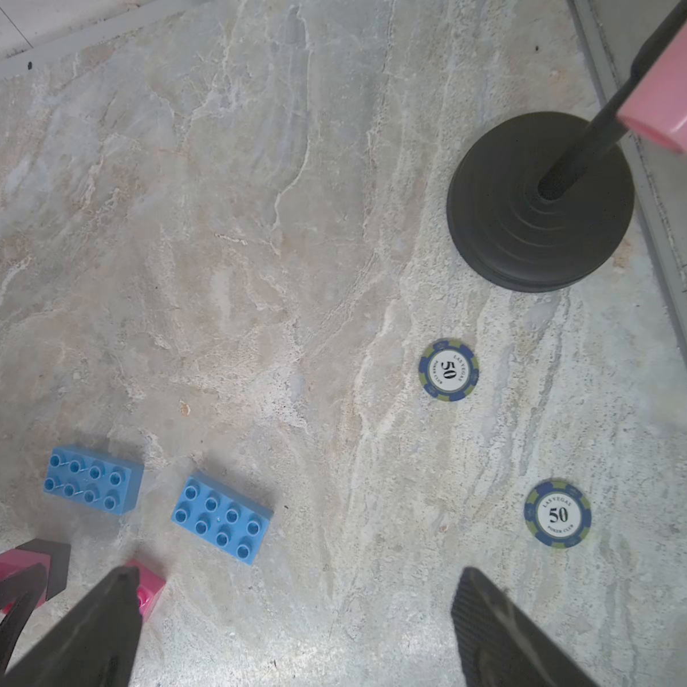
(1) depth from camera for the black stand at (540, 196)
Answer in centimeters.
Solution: 25.3
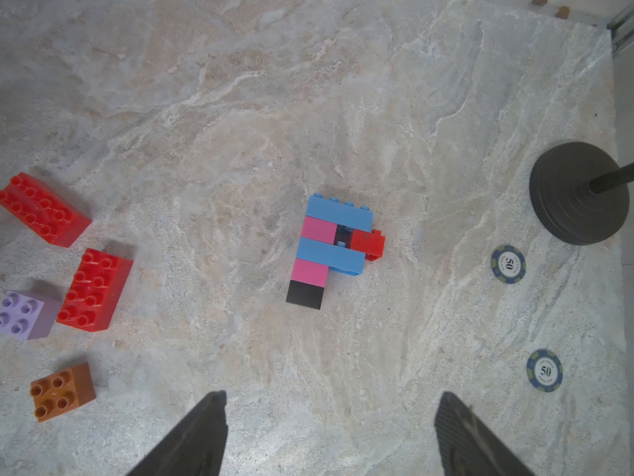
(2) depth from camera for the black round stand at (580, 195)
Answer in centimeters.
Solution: 30.4
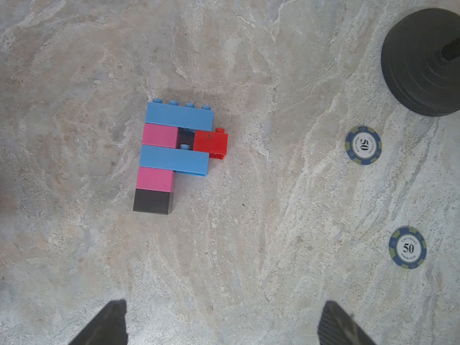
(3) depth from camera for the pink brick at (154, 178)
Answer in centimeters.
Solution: 24.5
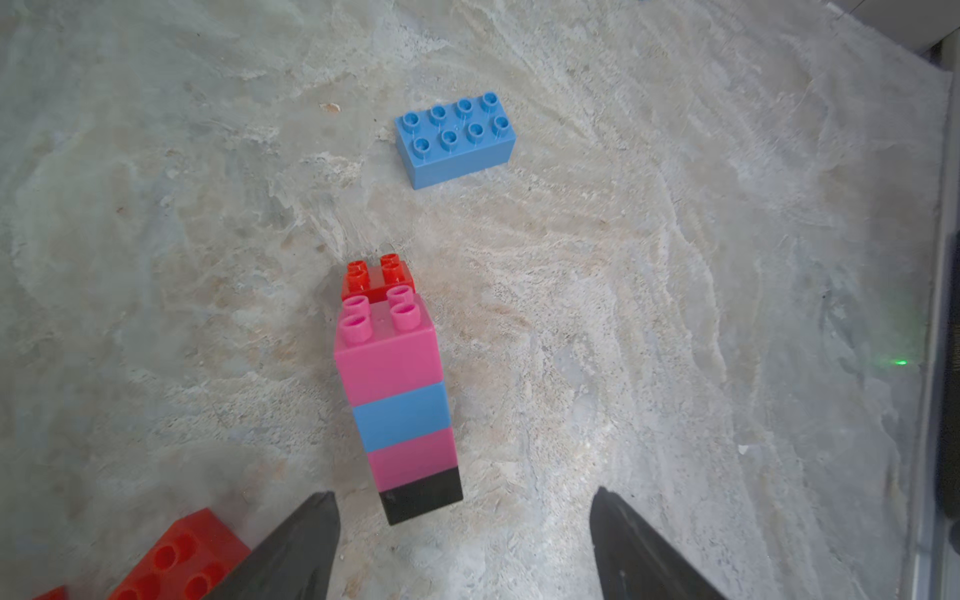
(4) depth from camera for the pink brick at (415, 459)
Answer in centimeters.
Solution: 12.0
